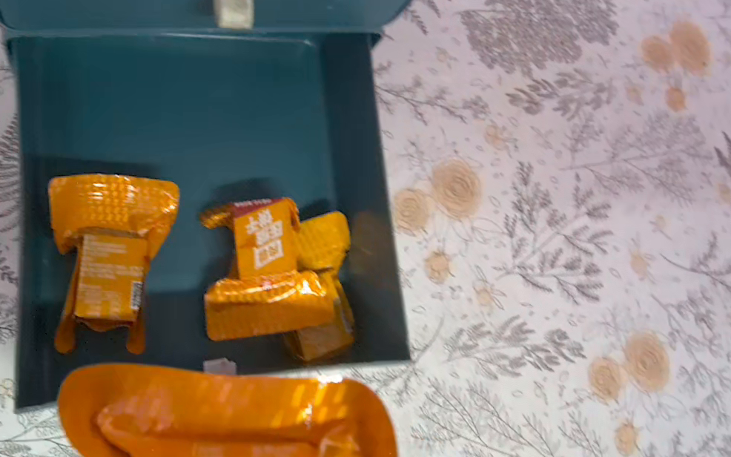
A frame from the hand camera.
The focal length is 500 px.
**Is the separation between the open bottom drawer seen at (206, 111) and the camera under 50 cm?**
yes

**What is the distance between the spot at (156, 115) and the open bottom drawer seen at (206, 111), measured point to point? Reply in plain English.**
The real-world distance between the spot at (156, 115) and the open bottom drawer seen at (206, 111) is approximately 3.0 cm.

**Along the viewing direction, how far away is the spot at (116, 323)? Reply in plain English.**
The range from the camera to the spot at (116, 323) is 23.1 cm.

